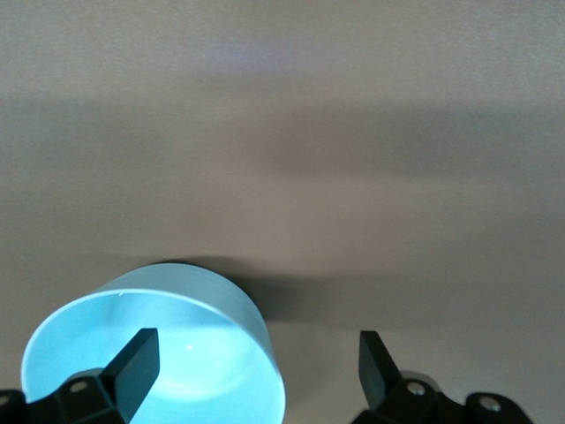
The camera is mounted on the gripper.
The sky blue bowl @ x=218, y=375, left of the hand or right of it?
left

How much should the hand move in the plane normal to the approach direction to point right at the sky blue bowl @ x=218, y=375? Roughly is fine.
Shift 3 centimeters left and 4 centimeters down.

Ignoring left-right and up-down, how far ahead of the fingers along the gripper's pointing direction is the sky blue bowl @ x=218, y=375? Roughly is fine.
4 centimeters from the fingertips.

